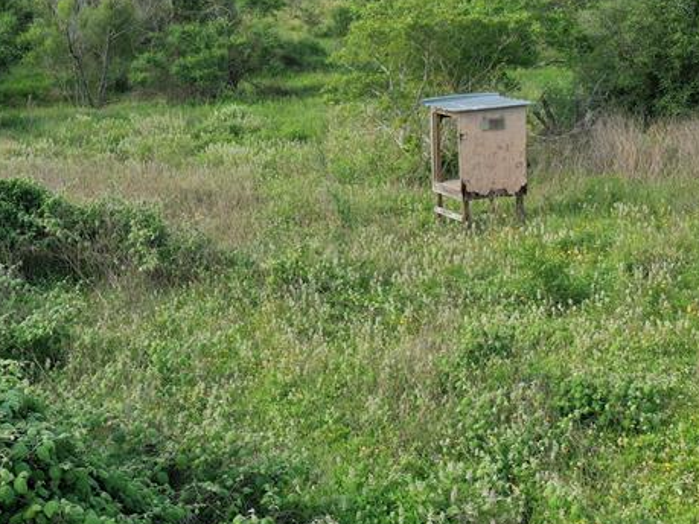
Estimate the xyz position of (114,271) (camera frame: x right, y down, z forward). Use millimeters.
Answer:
(-2142, 88, 9870)

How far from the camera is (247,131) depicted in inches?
754

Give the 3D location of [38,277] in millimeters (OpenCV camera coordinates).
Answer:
(-2868, 145, 9966)

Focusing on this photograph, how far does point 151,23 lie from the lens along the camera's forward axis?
26.7 meters

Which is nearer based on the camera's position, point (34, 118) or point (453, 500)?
point (453, 500)

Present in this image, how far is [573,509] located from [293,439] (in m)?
1.70

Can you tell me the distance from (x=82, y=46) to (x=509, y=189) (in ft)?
54.4

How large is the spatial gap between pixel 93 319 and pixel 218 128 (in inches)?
437

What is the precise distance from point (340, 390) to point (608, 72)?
10754 mm

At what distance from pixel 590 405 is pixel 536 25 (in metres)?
10.3

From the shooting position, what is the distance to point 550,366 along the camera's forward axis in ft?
24.3

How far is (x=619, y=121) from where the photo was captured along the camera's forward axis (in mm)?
15478

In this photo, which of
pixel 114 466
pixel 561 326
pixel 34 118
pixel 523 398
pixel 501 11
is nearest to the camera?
pixel 114 466

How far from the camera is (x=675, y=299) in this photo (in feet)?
29.1

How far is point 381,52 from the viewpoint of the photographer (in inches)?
613

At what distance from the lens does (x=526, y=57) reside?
53.5ft

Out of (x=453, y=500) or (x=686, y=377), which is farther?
(x=686, y=377)

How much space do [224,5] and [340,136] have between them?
12.8m

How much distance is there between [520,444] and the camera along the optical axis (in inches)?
250

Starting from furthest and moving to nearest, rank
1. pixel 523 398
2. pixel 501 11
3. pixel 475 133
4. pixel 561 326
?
pixel 501 11
pixel 475 133
pixel 561 326
pixel 523 398

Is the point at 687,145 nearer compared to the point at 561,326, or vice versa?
the point at 561,326

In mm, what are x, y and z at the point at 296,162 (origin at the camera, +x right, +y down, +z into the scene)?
(-766, -1435, 15491)

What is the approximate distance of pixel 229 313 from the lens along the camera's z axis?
8690mm
